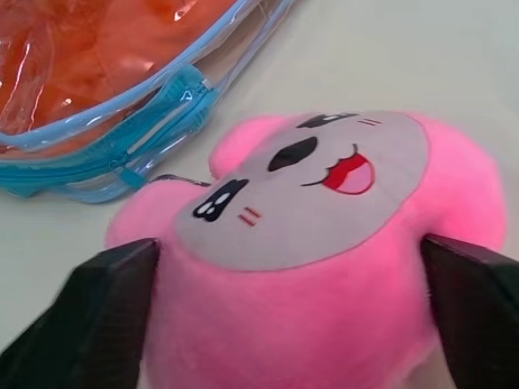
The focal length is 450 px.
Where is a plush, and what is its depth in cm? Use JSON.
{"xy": [310, 285], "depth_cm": 7.9}
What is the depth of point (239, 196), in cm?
10.0
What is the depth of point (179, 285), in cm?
9.0
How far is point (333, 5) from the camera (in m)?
0.219
